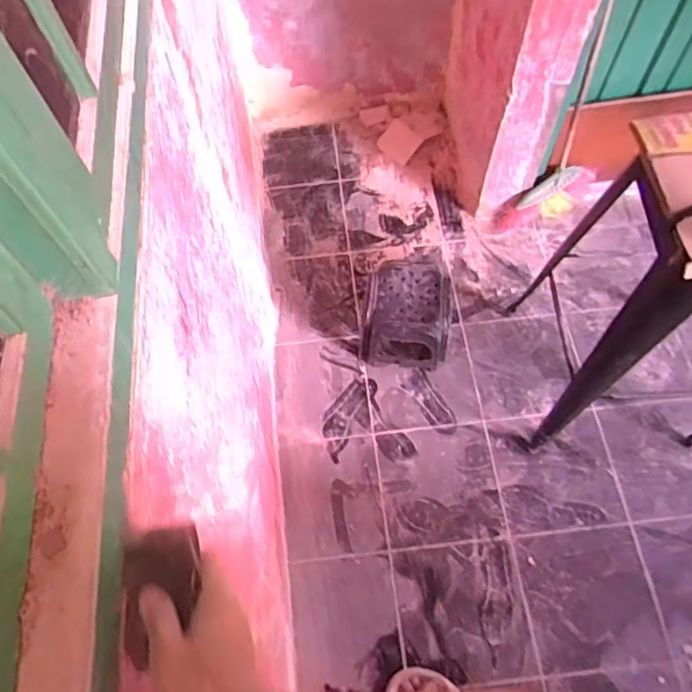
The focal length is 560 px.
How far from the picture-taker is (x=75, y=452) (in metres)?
0.451

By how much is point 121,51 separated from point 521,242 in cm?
138.0

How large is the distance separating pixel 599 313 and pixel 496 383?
1.407 ft

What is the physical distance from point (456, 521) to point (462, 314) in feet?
1.937

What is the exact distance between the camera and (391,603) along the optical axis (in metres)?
1.346

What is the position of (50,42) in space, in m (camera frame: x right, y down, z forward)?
(-0.261, -0.268, 0.497)

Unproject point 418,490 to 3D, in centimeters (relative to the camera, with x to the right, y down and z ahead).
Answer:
(18.8, 37.5, 145.9)

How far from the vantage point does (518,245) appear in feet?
5.824

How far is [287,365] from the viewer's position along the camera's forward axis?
5.352ft

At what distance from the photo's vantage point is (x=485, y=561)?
1379 mm

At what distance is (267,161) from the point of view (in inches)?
78.45

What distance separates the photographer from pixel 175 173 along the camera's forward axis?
0.805m

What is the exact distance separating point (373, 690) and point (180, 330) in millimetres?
1009

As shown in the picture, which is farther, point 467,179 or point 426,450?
point 467,179

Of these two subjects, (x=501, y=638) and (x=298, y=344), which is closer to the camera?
(x=501, y=638)

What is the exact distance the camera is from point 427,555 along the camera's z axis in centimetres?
138.3

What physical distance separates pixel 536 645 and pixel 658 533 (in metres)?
0.442

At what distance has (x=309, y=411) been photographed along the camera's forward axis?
1556 millimetres

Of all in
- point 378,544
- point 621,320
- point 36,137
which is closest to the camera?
point 36,137

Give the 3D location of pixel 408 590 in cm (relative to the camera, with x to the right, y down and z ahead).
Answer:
(15.0, 59.0, 135.5)

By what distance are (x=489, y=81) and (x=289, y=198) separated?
0.713 meters

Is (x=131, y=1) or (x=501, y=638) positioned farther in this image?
(x=501, y=638)

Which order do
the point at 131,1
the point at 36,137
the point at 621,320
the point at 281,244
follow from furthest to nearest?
the point at 281,244 > the point at 621,320 > the point at 131,1 > the point at 36,137
